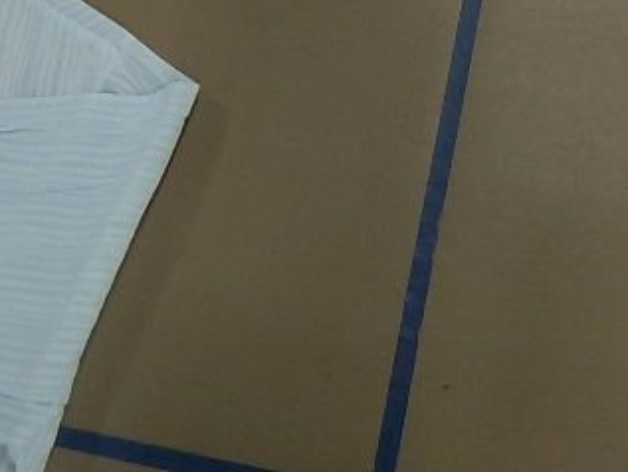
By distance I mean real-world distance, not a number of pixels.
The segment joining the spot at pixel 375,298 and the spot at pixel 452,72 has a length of 12.2cm.
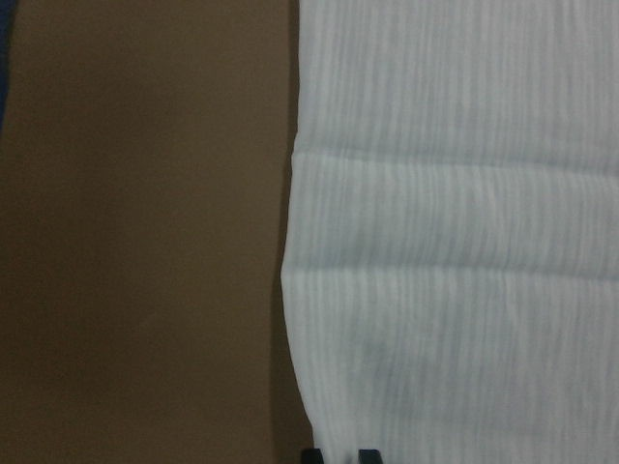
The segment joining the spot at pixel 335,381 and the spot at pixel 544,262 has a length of 9.1cm.
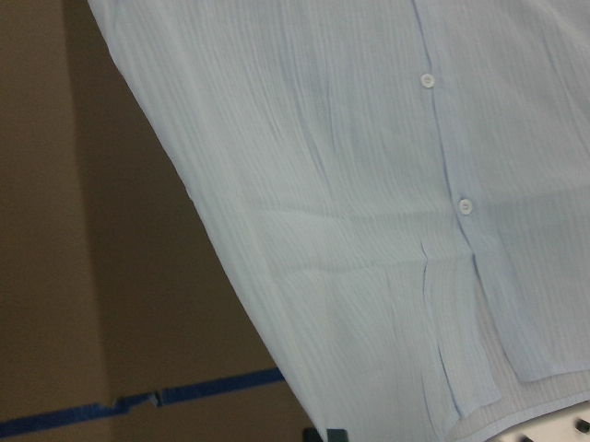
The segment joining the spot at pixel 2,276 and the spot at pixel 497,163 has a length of 34.4cm.
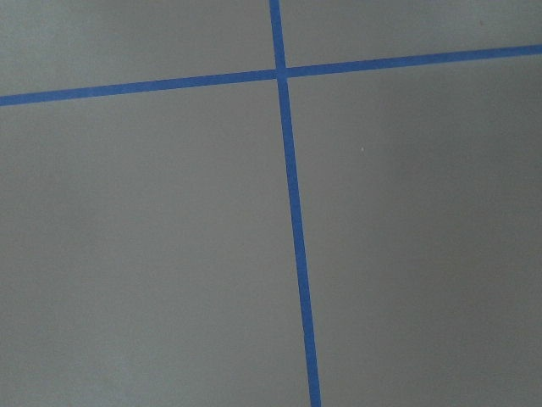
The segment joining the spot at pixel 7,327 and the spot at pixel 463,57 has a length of 51.5cm.
